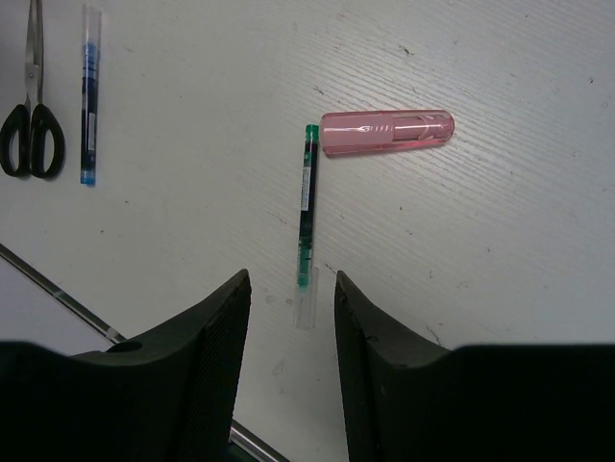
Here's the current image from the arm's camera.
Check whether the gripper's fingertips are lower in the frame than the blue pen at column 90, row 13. Yes.
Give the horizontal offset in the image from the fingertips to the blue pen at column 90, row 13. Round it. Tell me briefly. From here, 7 in left.
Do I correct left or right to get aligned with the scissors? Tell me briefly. left
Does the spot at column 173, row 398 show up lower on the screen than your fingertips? Yes.
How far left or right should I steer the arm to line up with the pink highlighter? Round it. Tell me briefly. Approximately 2 in right.
